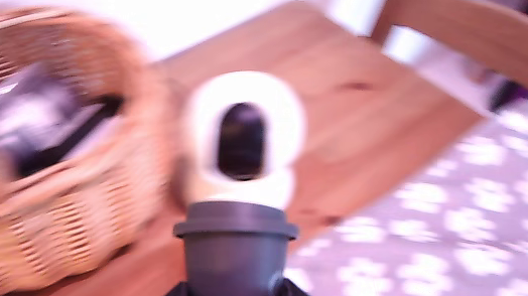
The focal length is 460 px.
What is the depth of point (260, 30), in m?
0.543
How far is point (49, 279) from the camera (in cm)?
31.3
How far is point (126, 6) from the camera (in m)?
0.457
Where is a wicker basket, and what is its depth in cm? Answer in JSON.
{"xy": [28, 233], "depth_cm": 26.4}
